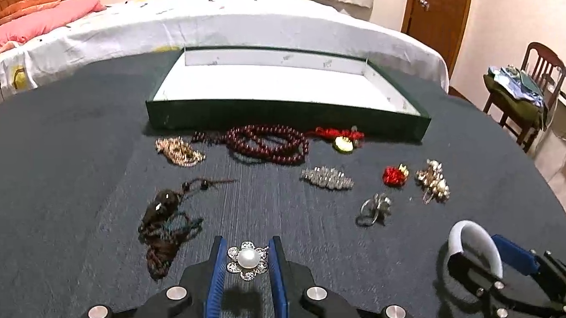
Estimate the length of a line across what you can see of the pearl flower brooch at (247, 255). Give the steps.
Physical size ≈ 2.0 cm
Edge pixels: (247, 241), (247, 281)
Size in the image = 281 - 241 = 40 px
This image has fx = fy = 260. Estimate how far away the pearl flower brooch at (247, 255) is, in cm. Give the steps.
Distance from the camera = focal length × physical size / size in the image = 260 × 2.0 / 40 = 13.0 cm
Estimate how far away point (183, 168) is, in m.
0.217
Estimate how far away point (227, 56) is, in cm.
39.5
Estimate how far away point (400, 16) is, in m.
1.611
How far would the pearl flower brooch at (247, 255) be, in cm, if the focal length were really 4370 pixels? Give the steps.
Distance from the camera = focal length × physical size / size in the image = 4370 × 2.0 / 40 = 218.5 cm
